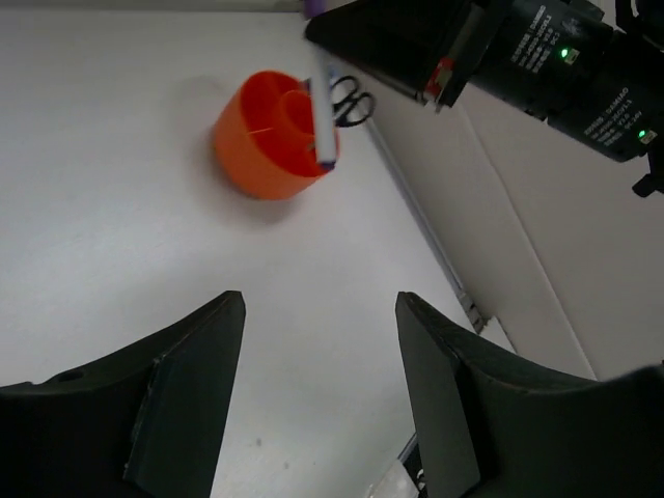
Q1. I need the actual distance from the spot at 3,165 to the spot at 464,440, not the on-screen one.
Options: 0.914 meters | 0.466 meters | 0.121 meters | 0.238 meters
A1. 0.466 meters

Q2. I need the actual distance from the spot at 47,284 to the spot at 121,24, not the on-screen one.
Options: 0.200 meters | 0.119 meters | 0.070 meters | 0.338 meters
A2. 0.338 meters

Q3. I need the actual distance from the spot at 426,274 to the spot at 562,322, not the on-screen one.
Options: 0.153 meters | 0.479 meters | 0.086 meters | 0.270 meters
A3. 0.270 meters

Q4. The spot at 562,322 — depth?
Options: 1.565 meters | 3.273 meters | 0.748 meters | 6.846 meters
A4. 0.748 meters

Q5. Would the spot at 47,284 be farther from the viewpoint than the spot at 388,253?
Options: No | Yes
A5. No

Q6. How far is the spot at 464,440 from where the picture was taken?
Options: 0.159 meters | 0.073 meters
A6. 0.073 meters

